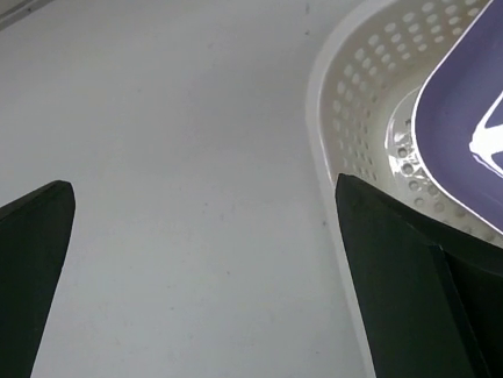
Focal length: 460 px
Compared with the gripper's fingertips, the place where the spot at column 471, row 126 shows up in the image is higher.
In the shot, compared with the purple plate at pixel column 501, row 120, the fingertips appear lower.
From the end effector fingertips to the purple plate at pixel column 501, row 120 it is 8 in.
